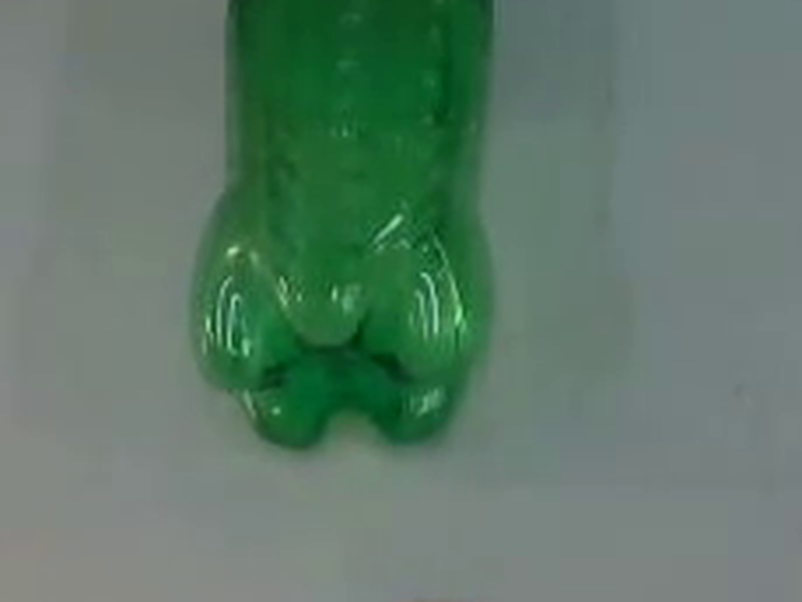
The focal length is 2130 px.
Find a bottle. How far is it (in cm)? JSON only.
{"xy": [344, 257], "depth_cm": 42.6}
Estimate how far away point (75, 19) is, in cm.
53.7
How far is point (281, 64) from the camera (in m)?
0.46
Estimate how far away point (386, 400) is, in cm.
43.9
